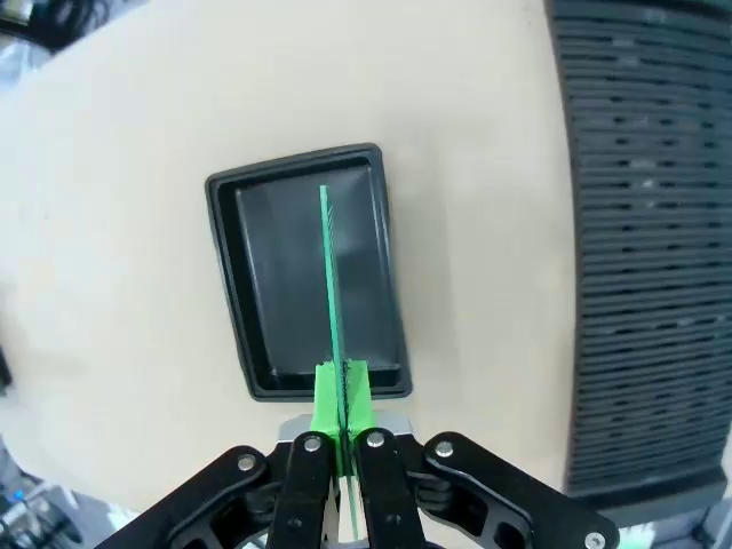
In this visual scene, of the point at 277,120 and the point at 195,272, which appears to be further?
the point at 195,272

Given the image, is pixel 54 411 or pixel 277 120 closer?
pixel 277 120

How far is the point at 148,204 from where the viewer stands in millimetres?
345

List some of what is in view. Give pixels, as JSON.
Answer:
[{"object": "thin green BCB", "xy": [329, 276]}]

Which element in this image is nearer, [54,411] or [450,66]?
[450,66]

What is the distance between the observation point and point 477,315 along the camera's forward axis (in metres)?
0.316

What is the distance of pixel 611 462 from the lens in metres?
0.301

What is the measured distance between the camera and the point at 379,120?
297mm

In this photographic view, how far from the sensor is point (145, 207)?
0.345m

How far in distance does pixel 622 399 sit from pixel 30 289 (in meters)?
0.654

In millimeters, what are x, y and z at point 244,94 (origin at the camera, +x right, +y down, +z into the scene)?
(-102, -156, 308)

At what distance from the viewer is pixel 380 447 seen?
0.102 meters

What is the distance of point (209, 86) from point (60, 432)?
1.677 ft

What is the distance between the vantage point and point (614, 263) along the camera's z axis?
0.270m

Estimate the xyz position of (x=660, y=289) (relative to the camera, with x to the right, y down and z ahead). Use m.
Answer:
(0.228, 0.005, 0.267)

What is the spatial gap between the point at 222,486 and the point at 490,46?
319 mm

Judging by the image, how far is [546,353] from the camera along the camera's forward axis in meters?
0.313

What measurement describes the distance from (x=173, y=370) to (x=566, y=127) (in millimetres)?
412
